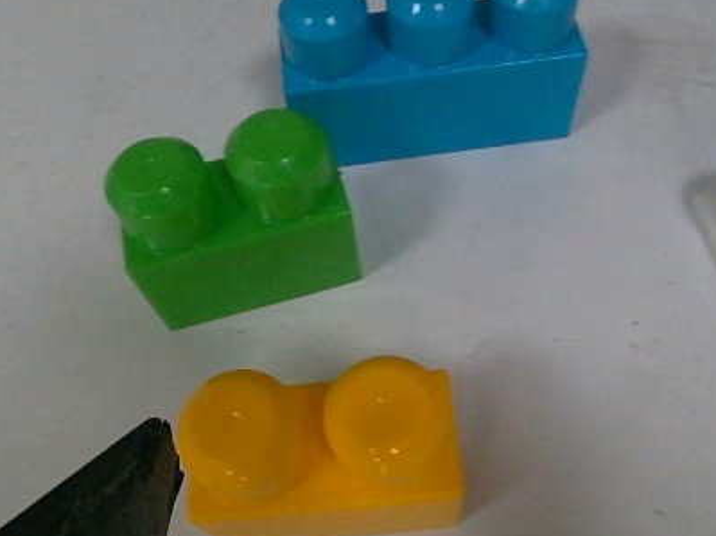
Prompt: How long is a straight line from the fingertips to the yellow block?
[A] 1.1 inches [B] 0.4 inches [C] 1.9 inches [D] 0.6 inches
Response: C

